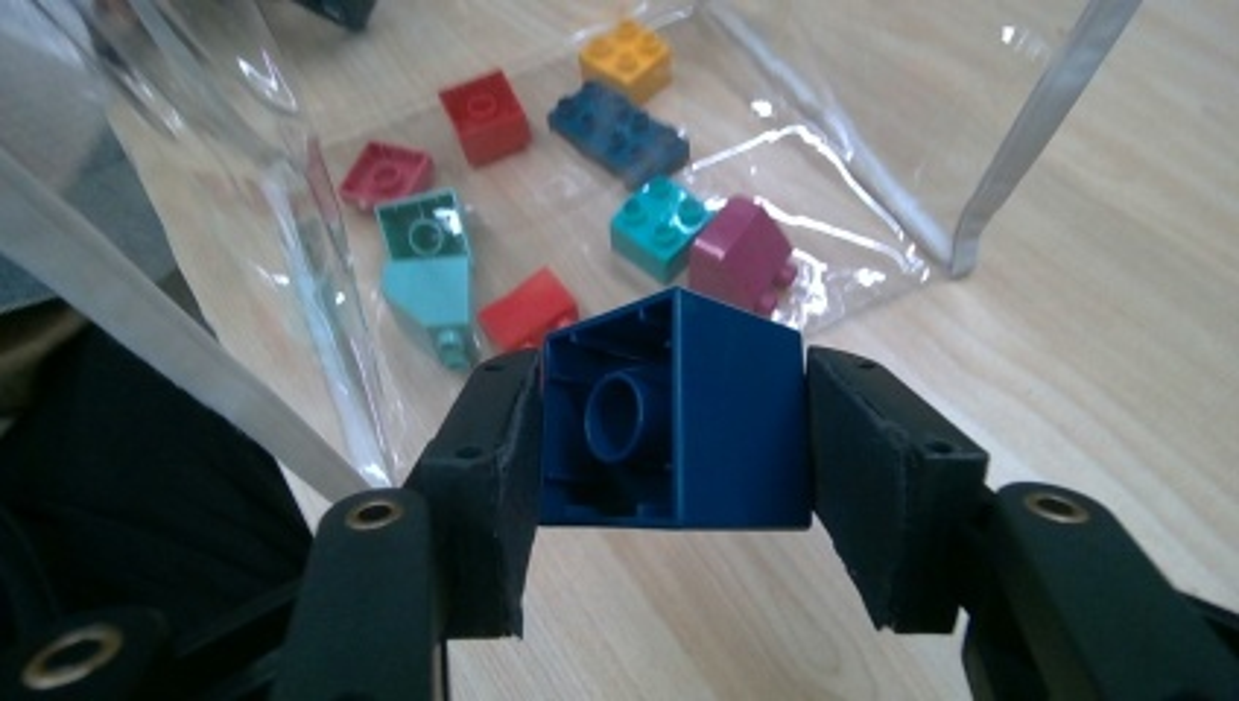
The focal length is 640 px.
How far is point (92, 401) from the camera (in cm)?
33.1
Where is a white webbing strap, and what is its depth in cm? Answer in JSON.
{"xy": [54, 240], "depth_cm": 9.5}
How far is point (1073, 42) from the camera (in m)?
0.17
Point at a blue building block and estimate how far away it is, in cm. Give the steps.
Position in the image: (603, 124)
Edges: (599, 162), (639, 108)
Size in the image = sqrt((639 - 599)^2 + (162 - 108)^2) = 67 px
True size ≈ 3.1 cm
Distance = focal length * true size / size in the image = 640 * 3.1 / 67 = 29.6 cm
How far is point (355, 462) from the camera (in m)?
0.23
